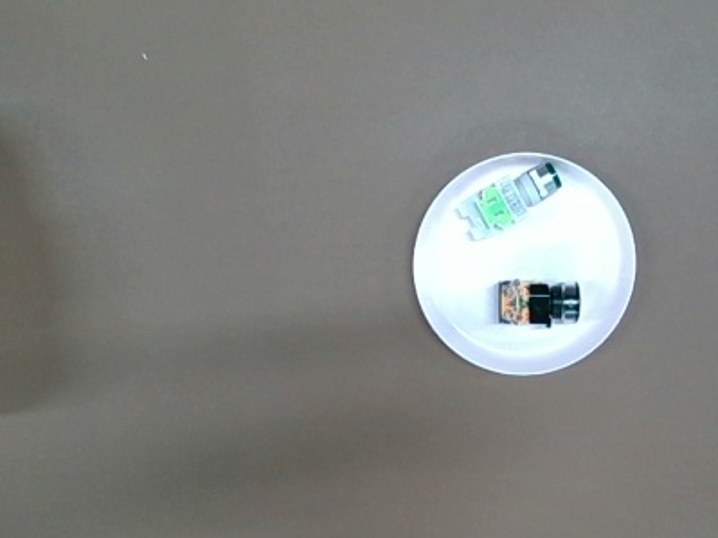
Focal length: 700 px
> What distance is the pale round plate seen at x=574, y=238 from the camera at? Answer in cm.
58.7 centimetres.
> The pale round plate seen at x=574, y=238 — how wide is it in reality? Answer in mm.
184 millimetres.
